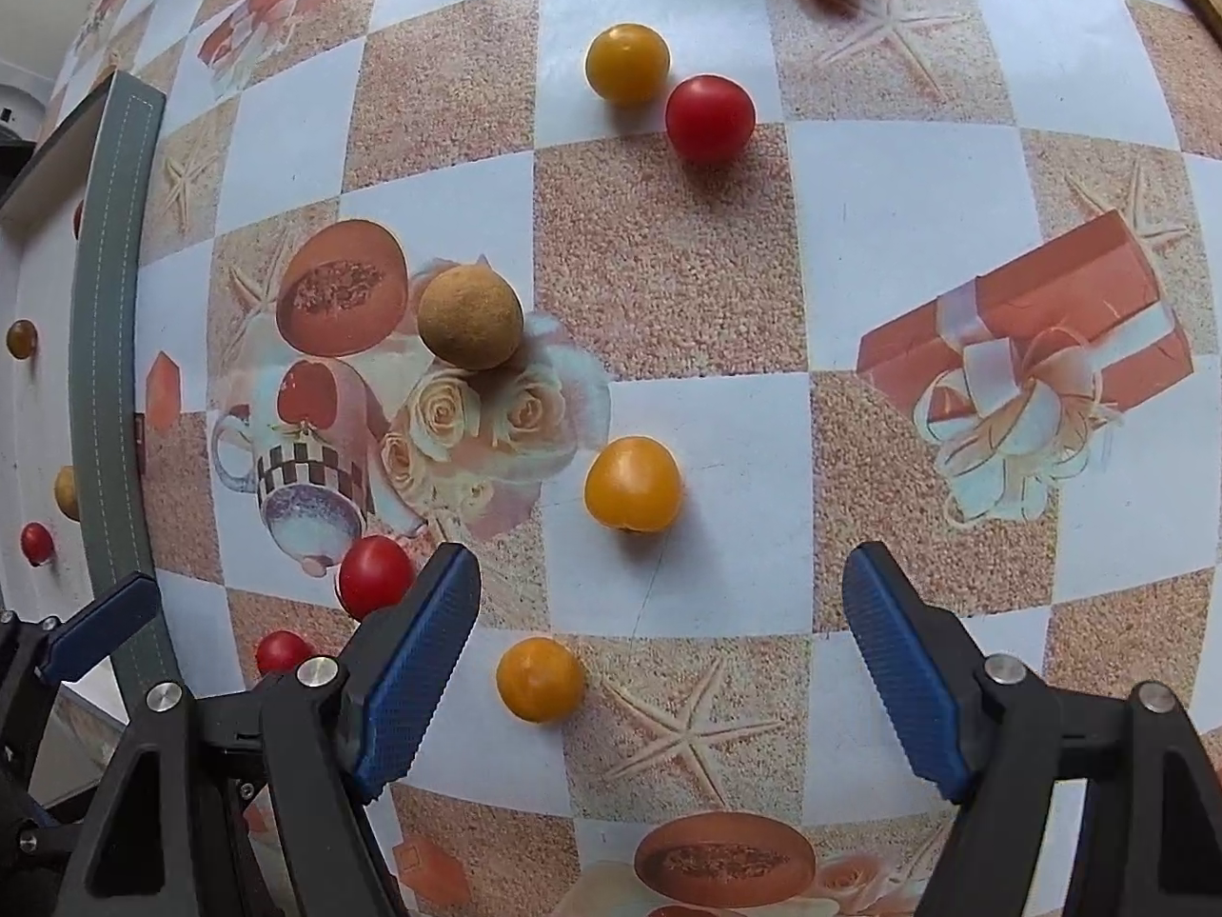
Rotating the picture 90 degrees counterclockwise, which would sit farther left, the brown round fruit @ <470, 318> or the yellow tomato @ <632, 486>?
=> The brown round fruit.
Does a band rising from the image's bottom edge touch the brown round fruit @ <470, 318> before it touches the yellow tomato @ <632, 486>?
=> No.
